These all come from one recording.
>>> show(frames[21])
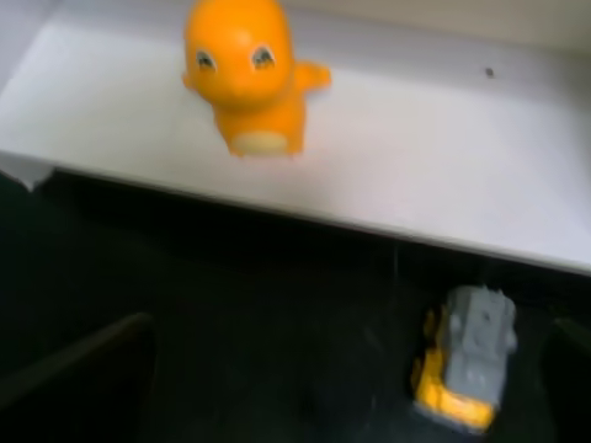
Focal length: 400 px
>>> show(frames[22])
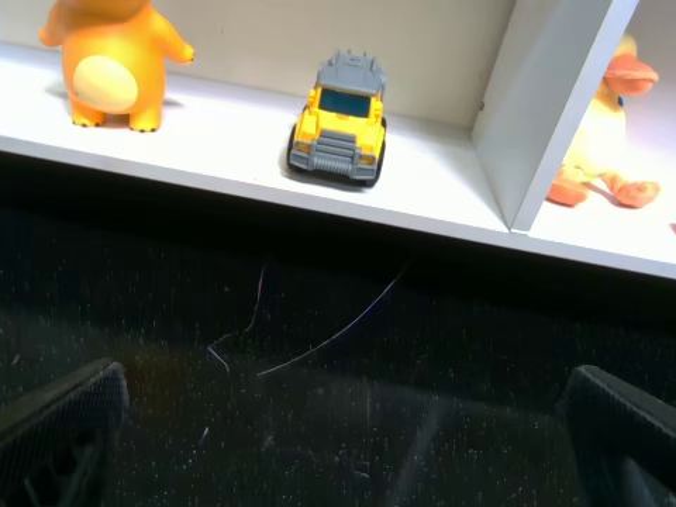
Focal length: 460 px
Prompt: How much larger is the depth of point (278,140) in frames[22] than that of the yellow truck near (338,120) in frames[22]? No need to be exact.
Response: 71 millimeters

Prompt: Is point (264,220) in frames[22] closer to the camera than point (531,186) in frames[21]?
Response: No

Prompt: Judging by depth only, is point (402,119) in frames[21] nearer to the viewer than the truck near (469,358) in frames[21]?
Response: No

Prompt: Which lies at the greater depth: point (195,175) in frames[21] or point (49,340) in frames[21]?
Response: Point (49,340) in frames[21]

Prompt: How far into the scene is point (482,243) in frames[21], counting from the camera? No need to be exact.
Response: 279 millimeters

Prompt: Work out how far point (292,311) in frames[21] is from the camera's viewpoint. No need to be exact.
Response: 362 millimeters

